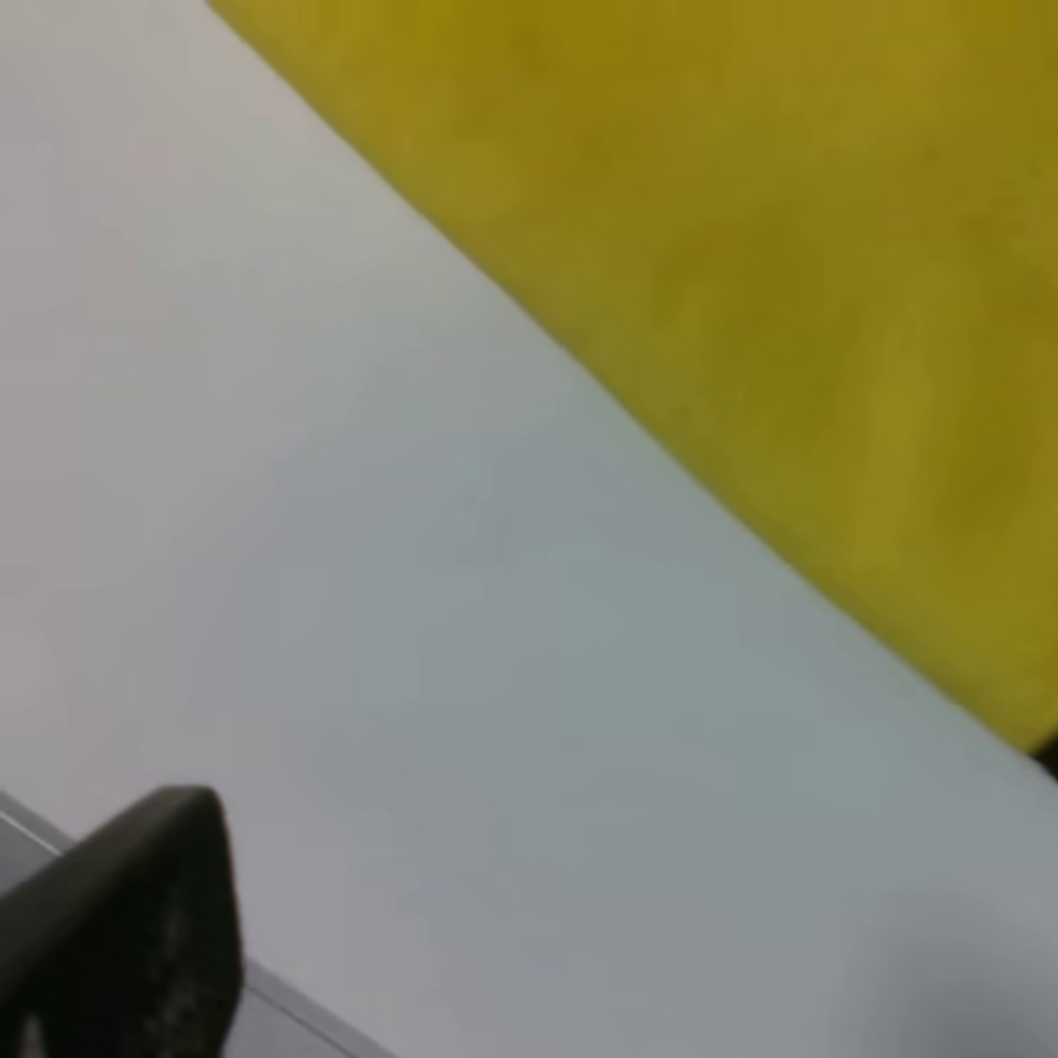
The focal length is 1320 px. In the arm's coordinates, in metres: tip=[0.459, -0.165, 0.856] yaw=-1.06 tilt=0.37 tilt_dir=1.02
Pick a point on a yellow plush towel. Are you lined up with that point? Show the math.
Yellow plush towel: pixel (1008, 298)
Spot straight below the gripper: (852, 653)
Error right in the picture: about 0.026 m
Error up in the picture: about 0.061 m
Picture right, in the arm's axes = (cos(yaw), sin(yaw)) = (cos(-1.06), sin(-1.06)) = (0.489, -0.872)
Picture up, in the arm's axes = (-sin(yaw), cos(yaw)) = (0.872, 0.489)
Move = error right * picture right + error up * picture up = 0.026 * (0.489, -0.872) + 0.061 * (0.872, 0.489) = (0.066, 0.007) m
Target = tip + move = (0.459, -0.165) + (0.066, 0.007) = (0.525, -0.158) m
Distance to move = sqrt(0.066^2 + 0.007^2) = 0.066 m
Lined up (within 0.02 m)? 0.066 >= 0.02, so no
